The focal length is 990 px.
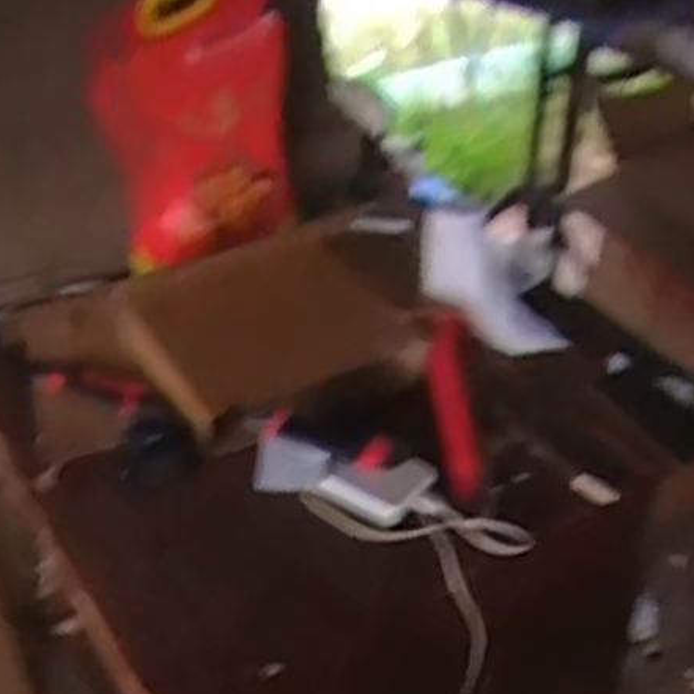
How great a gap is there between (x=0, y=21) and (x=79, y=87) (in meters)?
0.111

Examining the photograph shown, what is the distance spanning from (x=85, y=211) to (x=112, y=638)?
0.650 meters

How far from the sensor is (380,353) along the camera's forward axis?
1202 mm

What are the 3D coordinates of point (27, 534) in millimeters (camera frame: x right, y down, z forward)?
(-330, 193, 1011)

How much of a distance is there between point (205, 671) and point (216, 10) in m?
0.742

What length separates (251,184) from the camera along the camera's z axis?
1340 mm

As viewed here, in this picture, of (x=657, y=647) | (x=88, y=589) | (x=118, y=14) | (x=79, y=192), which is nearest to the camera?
(x=88, y=589)

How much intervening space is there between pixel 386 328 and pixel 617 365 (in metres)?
0.295

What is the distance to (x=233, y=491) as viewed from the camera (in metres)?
0.975

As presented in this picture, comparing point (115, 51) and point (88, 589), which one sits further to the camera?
point (115, 51)

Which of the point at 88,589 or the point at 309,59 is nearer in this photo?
the point at 88,589

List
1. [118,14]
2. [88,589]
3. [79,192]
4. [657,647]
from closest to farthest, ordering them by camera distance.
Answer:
[88,589], [118,14], [79,192], [657,647]

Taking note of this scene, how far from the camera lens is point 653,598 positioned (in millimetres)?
2039

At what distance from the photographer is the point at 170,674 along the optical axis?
35.76 inches

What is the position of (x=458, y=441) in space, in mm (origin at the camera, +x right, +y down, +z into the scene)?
(123, 104, 1082)

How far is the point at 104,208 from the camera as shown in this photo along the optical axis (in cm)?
130.6

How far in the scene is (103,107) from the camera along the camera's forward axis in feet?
3.972

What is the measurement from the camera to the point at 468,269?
1.316 meters

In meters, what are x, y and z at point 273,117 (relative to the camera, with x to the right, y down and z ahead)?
(-0.096, -0.297, 1.296)

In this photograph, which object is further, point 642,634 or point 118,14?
point 642,634

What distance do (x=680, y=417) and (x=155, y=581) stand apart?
690mm

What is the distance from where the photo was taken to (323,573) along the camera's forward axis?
3.139 feet

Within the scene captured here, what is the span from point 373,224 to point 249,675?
0.787 metres
